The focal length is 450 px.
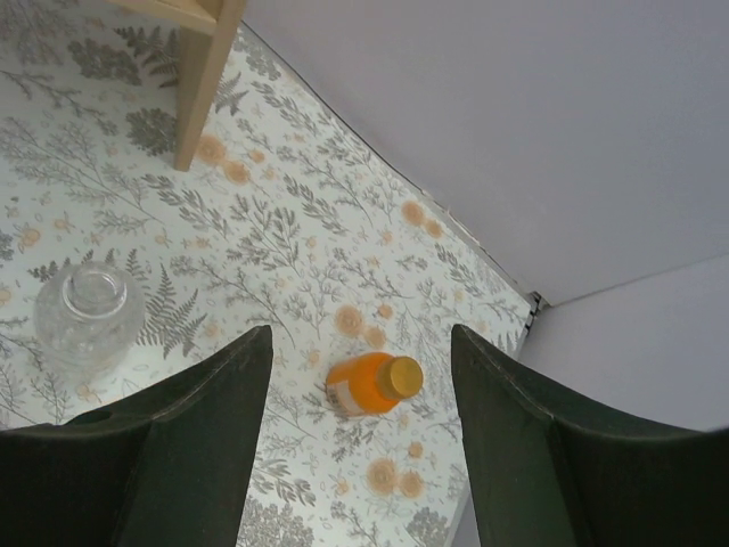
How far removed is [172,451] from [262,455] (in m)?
0.412

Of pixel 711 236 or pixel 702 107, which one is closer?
pixel 702 107

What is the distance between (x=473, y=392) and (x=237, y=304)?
0.402m

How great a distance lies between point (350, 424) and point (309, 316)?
0.132 meters

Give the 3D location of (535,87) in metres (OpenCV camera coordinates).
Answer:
(0.193, -0.216, 0.502)

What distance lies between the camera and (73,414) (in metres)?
0.383

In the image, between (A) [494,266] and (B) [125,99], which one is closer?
(B) [125,99]

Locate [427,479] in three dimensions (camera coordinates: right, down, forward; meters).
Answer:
(0.075, 0.241, 0.536)

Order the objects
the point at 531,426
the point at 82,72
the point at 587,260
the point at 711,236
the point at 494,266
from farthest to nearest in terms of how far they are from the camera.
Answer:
1. the point at 494,266
2. the point at 587,260
3. the point at 711,236
4. the point at 82,72
5. the point at 531,426

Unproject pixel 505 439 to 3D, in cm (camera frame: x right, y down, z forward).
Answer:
(2.9, 3.3, 9.2)

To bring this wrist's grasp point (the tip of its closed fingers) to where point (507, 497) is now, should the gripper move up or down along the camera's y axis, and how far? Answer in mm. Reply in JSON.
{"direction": "down", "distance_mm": 25}

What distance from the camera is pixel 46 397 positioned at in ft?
1.237

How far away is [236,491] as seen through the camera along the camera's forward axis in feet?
0.356

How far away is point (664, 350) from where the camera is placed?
514mm

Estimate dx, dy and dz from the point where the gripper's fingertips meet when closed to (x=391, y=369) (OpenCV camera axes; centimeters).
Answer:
(2.6, 6.6, 27.0)

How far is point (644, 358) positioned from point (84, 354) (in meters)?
0.568

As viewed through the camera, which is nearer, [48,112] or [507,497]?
[507,497]

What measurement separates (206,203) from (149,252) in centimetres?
8.5

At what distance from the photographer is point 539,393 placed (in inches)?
3.50

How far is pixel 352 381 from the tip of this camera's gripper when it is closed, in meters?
0.318

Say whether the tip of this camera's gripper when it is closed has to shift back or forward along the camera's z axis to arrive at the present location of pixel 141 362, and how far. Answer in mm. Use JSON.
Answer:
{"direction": "forward", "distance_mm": 272}

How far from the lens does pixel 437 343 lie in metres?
0.606

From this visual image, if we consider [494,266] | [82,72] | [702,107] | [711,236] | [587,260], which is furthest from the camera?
[494,266]

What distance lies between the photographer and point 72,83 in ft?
1.527

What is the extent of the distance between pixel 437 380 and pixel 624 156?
350 millimetres

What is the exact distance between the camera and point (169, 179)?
0.487 meters

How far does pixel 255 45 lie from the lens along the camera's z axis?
23.80 inches
